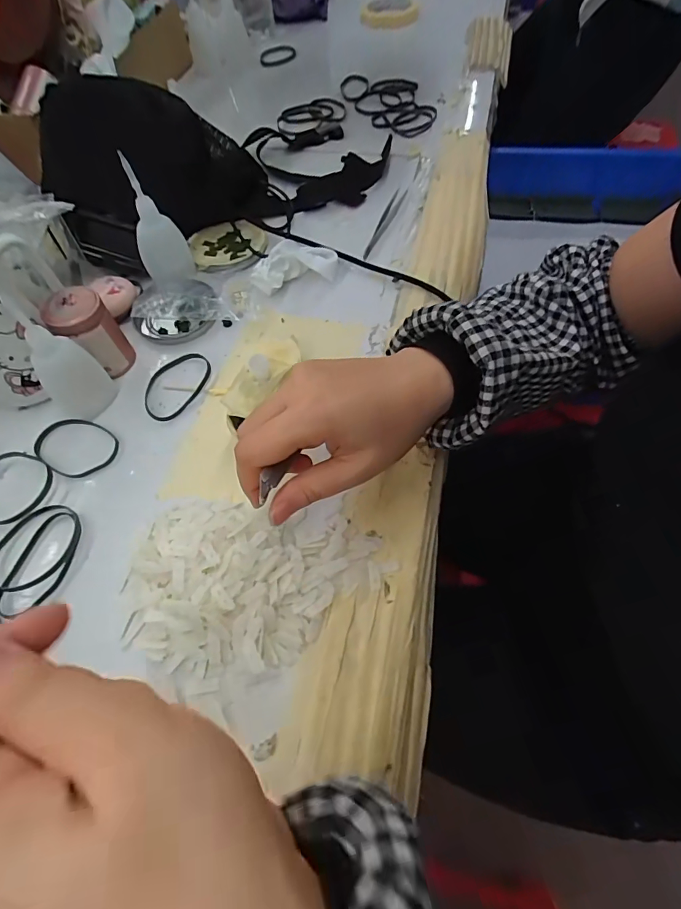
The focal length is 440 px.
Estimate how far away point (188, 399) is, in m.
0.375
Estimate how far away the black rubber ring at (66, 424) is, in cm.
35.3
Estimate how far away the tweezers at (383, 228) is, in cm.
47.3
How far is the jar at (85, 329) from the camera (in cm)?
36.9
